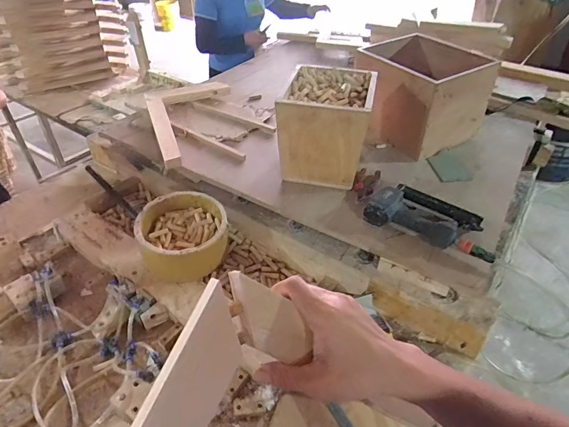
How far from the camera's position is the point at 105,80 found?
222.3cm

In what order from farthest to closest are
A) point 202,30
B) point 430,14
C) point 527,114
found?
point 202,30
point 430,14
point 527,114

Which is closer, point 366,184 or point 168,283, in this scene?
point 168,283

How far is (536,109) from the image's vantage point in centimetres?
138.1

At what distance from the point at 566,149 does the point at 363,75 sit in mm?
1983

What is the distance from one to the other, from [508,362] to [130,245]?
1.601 m

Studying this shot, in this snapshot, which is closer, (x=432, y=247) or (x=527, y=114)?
(x=432, y=247)

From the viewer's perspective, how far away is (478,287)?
78.4 centimetres

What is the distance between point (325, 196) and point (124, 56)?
1.753 m

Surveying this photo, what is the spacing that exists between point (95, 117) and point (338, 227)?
136.5cm

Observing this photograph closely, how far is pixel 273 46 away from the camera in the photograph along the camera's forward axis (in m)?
2.114

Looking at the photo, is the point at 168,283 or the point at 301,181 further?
the point at 301,181

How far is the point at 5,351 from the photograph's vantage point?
2.772 ft

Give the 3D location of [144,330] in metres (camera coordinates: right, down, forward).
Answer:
(-0.321, 0.270, 0.882)

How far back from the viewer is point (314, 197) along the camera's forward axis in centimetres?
98.9

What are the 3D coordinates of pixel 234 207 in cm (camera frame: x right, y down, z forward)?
(-14.4, -1.6, 111.2)

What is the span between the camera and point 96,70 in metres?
2.203

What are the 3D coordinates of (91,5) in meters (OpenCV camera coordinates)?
(-1.037, -1.118, 2.055)

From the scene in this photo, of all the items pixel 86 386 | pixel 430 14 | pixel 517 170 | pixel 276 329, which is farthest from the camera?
pixel 430 14

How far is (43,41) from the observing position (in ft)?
6.951

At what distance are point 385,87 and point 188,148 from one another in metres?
0.633

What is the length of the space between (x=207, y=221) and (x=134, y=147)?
1.363 feet

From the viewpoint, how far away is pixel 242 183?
1.150 m
